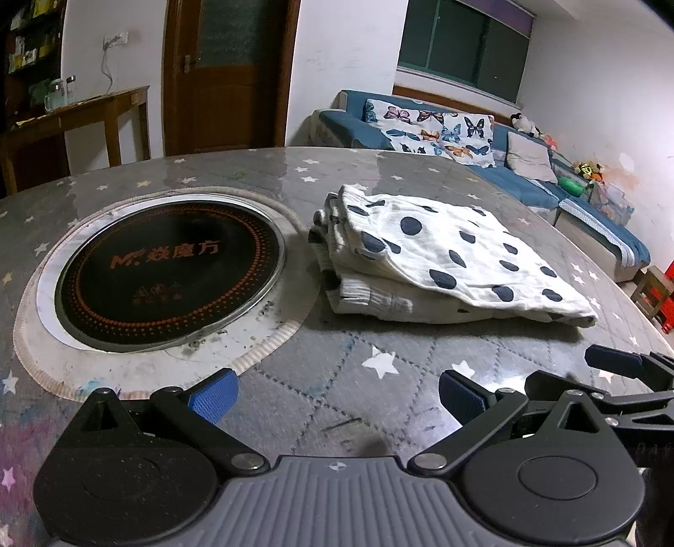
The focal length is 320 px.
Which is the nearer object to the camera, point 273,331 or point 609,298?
point 273,331

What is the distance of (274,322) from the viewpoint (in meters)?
0.231

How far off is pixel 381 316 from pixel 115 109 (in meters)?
1.550

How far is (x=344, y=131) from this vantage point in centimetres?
146.2

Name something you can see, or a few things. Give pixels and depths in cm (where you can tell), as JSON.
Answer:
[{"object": "wooden side table", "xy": [84, 114]}, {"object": "round black induction cooktop", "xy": [169, 274], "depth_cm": 25.1}, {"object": "blue sofa", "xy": [527, 177], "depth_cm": 228.9}, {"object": "grey star-patterned table", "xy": [337, 379], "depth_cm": 20.1}]

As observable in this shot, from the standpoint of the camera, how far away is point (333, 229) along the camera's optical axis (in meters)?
0.246

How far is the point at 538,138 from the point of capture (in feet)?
7.861

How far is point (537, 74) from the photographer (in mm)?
2348

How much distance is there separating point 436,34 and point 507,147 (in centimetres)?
137.1

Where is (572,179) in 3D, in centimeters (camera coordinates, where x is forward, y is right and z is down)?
(223.2, 222.8, -112.1)

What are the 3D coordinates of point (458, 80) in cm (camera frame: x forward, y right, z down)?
(256.3, 126.8, -229.2)

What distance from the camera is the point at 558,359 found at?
0.765 ft

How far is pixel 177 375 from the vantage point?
0.592 feet

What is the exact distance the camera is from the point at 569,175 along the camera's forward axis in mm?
2281

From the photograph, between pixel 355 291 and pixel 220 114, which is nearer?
pixel 355 291

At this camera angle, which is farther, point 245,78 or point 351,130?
point 245,78

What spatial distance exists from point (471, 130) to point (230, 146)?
1901mm

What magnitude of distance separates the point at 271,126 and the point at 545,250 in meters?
2.299
